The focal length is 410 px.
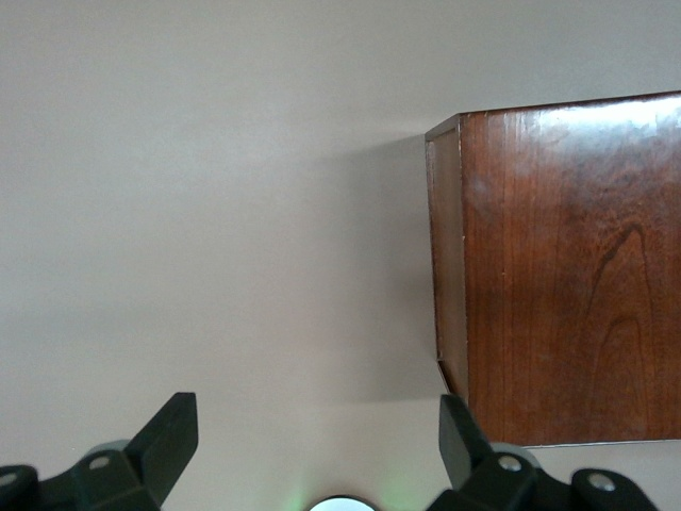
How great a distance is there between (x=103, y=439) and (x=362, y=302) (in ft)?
1.679

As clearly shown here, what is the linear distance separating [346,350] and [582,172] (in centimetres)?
41.3

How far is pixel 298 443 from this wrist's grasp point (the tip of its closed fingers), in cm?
58.2

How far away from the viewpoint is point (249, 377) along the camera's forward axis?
667 millimetres

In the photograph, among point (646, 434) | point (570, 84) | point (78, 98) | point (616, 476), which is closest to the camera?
point (616, 476)

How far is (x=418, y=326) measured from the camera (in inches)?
24.93

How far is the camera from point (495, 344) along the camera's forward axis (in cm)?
41.0

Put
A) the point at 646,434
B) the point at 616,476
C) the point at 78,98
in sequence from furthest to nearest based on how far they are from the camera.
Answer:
1. the point at 78,98
2. the point at 646,434
3. the point at 616,476

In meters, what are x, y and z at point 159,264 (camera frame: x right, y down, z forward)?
(-0.286, 0.007, 0.636)

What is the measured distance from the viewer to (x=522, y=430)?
427 millimetres

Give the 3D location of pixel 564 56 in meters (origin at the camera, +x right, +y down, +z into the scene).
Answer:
(0.294, -0.271, 0.545)

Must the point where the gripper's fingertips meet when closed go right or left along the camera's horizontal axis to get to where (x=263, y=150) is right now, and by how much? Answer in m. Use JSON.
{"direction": "left", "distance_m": 0.105}

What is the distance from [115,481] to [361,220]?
52.5cm

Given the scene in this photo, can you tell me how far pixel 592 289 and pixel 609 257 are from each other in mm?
34

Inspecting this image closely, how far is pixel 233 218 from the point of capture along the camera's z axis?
0.615 metres

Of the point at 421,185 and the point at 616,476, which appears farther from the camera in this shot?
the point at 421,185

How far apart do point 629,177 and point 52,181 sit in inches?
29.24

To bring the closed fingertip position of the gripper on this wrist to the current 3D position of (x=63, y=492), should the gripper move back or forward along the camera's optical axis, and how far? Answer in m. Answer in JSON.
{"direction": "back", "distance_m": 0.065}

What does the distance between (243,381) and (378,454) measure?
0.255 m

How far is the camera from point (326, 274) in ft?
2.049

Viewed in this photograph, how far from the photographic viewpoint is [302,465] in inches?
27.44

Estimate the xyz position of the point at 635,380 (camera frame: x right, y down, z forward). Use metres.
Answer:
(0.293, 0.121, 0.409)

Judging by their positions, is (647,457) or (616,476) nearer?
(616,476)

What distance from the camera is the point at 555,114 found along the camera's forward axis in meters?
0.363

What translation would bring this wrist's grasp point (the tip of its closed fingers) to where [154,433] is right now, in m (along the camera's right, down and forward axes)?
(-0.045, -0.012, -0.045)

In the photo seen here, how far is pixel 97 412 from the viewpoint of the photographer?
696 millimetres

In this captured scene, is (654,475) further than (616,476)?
Yes
